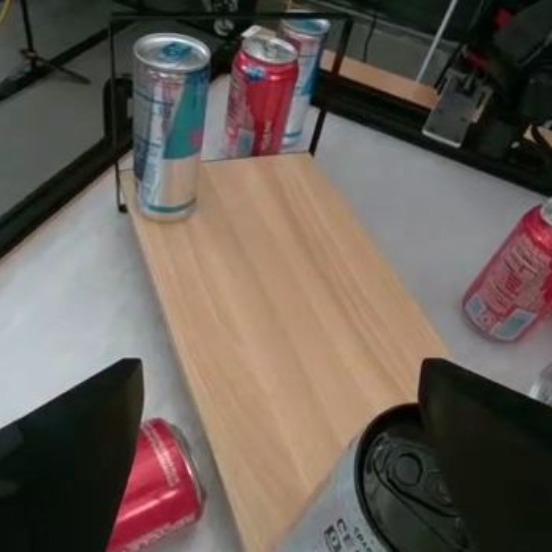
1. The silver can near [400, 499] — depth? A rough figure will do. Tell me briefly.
About 0.15 m from the camera.
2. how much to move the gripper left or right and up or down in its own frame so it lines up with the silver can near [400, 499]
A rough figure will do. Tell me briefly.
It's 0.04 m right and 0.05 m down.
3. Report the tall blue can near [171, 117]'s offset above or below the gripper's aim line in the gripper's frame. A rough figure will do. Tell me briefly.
Move the gripper 0.05 m up.
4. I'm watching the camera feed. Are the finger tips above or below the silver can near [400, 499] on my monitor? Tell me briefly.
In the shot, the finger tips are above the silver can near [400, 499].
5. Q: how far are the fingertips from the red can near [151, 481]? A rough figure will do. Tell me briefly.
Close to 0.19 m.
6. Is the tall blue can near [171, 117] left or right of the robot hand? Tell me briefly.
That's left.
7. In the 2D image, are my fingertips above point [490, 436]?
Yes.
